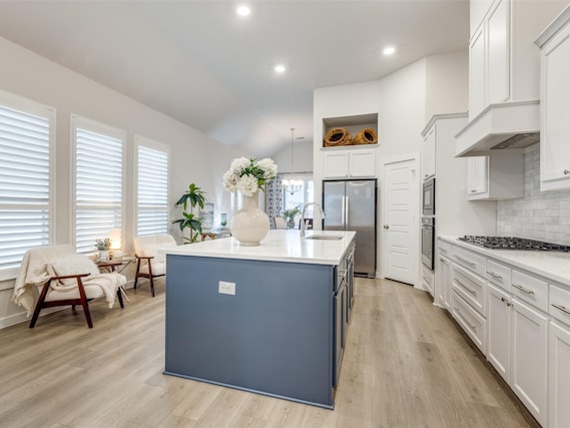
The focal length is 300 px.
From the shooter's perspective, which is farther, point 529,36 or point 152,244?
point 152,244

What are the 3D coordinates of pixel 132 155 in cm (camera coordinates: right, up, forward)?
(-246, 94, 466)

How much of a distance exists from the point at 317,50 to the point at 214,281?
3890 millimetres

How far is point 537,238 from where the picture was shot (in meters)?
2.79

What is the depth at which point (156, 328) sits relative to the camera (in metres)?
3.02

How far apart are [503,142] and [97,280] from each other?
164 inches

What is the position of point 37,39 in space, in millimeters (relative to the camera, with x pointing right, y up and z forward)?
(-2653, 1866, 3048)

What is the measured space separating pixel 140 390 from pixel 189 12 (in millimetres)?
3846

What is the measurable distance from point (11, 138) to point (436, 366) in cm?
453

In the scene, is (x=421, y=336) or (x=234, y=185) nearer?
(x=234, y=185)

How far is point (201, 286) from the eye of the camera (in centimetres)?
205

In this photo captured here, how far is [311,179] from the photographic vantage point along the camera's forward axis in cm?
1023

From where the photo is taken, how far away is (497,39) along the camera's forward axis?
96.6 inches

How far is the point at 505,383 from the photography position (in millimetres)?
2128

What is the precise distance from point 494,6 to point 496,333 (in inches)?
101

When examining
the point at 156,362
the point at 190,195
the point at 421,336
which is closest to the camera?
the point at 156,362

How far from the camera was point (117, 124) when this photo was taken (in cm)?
436

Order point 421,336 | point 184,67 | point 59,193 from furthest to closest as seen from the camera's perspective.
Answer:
point 184,67, point 59,193, point 421,336

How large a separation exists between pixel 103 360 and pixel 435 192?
4020 mm

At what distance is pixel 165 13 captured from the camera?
3413 mm

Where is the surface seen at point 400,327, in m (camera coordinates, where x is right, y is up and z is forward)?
(1.20, -1.19, 3.18)

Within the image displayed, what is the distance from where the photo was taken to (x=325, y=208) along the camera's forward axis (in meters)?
5.71

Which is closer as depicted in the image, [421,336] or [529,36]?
[529,36]
